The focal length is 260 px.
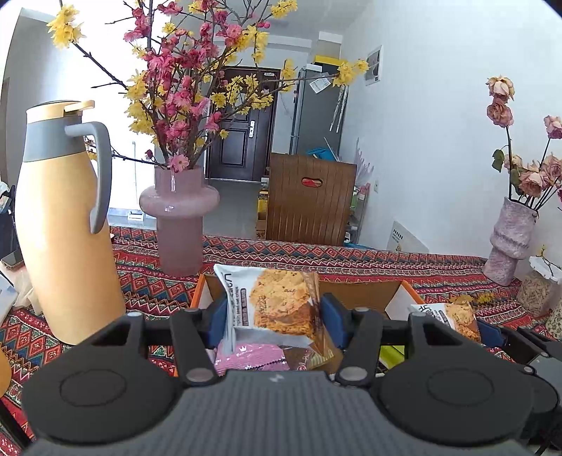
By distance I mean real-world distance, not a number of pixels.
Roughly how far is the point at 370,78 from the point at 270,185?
160.8cm

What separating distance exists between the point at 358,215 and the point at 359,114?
39.98 inches

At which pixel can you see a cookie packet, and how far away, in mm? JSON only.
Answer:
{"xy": [277, 305], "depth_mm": 140}

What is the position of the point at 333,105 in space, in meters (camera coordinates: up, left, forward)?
(1.466, -0.638, 2.693)

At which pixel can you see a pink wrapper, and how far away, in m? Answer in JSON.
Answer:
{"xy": [249, 357], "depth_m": 0.242}

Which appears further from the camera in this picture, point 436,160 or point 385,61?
point 385,61

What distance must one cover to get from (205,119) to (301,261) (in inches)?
13.97

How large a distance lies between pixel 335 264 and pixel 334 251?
7.1 cm

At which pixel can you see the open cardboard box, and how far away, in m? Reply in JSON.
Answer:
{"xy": [397, 296], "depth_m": 0.399}

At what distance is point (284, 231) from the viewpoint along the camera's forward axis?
1.216 meters

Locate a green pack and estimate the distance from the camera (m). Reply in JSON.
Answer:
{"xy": [392, 355], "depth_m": 0.256}

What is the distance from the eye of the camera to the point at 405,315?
36.6 centimetres

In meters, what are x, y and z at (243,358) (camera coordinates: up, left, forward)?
(-0.126, 0.035, 0.243)

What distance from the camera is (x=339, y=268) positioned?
22.40 inches

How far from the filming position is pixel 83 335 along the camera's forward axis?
0.852 feet

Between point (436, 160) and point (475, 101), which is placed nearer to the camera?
point (475, 101)

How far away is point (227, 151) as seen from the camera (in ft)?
14.758

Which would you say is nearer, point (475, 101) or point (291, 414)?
point (291, 414)

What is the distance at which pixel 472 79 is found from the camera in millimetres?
764

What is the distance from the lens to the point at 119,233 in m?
0.591

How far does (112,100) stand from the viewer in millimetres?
2097
